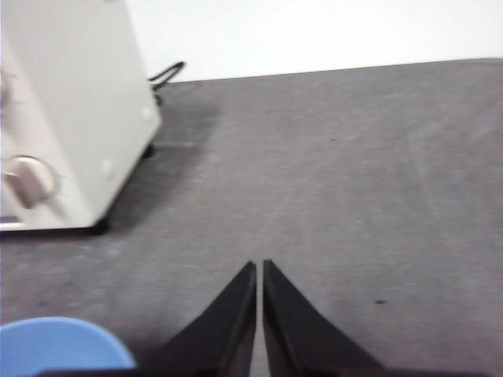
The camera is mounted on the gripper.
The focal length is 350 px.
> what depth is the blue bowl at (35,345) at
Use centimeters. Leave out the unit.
19.3
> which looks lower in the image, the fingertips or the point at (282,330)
the point at (282,330)
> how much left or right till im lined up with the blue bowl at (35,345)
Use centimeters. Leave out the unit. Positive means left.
+12.2
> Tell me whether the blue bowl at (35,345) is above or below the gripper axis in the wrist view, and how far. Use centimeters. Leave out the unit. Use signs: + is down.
+7.8
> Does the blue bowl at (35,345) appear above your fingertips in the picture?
no
